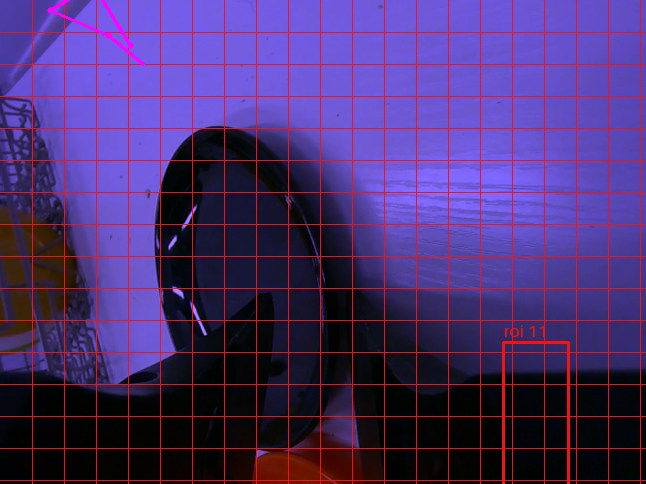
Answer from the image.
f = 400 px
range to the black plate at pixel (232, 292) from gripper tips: 6.6 centimetres
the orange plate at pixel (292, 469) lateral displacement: 0.8 centimetres to the left
